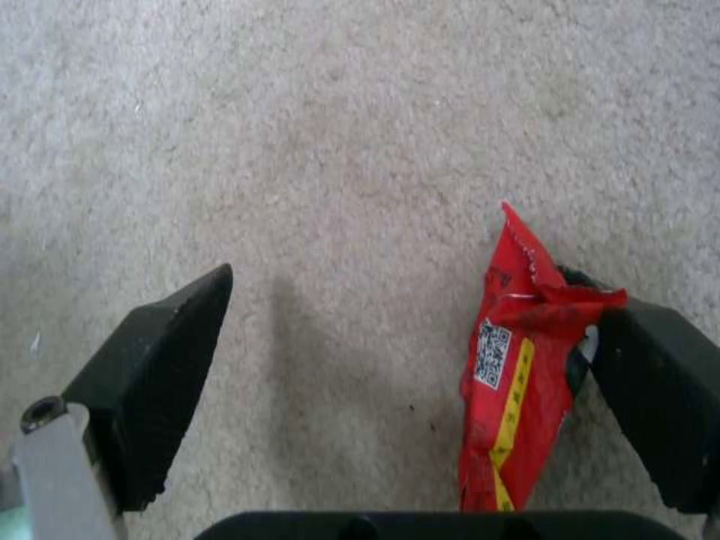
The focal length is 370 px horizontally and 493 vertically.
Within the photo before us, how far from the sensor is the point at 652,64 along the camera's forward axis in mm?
124

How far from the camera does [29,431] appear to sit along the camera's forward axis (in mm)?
63

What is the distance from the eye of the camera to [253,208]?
5.58 inches

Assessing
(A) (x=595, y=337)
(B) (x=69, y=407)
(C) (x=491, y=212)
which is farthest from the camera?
(C) (x=491, y=212)

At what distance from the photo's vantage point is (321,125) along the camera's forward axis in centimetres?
14.2

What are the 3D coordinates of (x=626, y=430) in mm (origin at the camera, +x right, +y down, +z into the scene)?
(66, 29, 89)

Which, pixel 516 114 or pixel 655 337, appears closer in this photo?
pixel 655 337

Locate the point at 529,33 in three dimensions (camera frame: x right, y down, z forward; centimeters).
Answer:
(6.4, -6.7, 13.4)

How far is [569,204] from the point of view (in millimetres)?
122

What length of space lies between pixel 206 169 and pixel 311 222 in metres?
0.049

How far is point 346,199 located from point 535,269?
0.067 meters

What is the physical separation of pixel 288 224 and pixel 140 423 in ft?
0.249

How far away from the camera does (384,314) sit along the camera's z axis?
126mm

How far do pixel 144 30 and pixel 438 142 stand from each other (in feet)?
0.460

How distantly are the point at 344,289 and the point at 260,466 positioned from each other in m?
0.054

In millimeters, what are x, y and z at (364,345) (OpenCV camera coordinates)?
(2, 19, 126)

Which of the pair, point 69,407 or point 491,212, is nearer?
point 69,407

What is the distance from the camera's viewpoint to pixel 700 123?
0.389ft

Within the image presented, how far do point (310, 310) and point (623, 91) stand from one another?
4.87 inches

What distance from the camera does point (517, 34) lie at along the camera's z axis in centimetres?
13.5

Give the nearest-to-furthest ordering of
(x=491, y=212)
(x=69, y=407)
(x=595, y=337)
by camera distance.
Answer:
(x=69, y=407) → (x=595, y=337) → (x=491, y=212)

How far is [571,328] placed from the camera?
0.315ft
